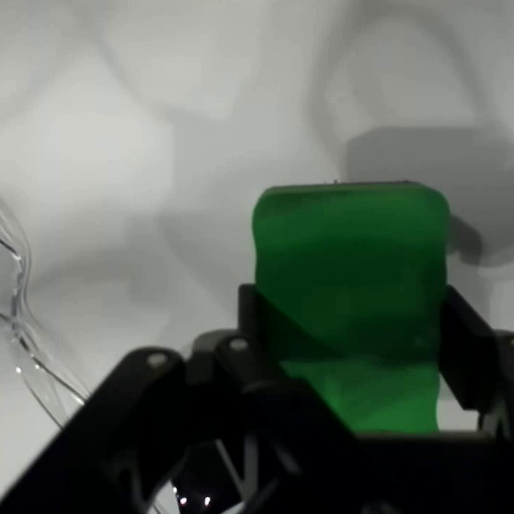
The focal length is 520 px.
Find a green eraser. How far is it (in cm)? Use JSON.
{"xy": [351, 236], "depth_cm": 14.8}
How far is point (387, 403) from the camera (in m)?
0.152
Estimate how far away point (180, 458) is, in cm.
12.0
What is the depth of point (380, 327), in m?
0.149
